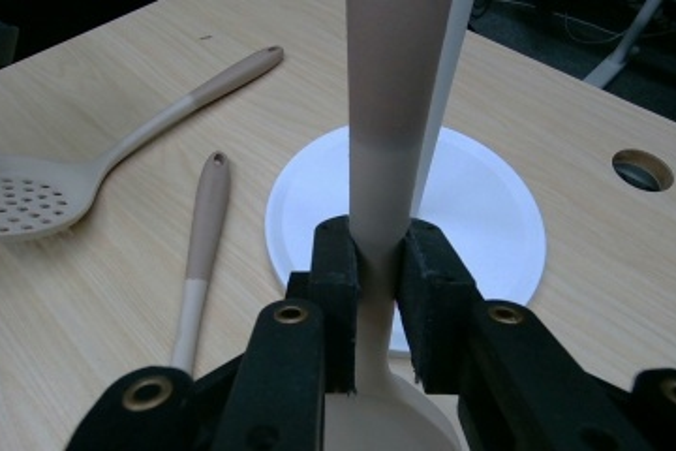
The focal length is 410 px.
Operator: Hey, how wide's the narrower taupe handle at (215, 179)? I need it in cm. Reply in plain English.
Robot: I'd put it at 2.2 cm.
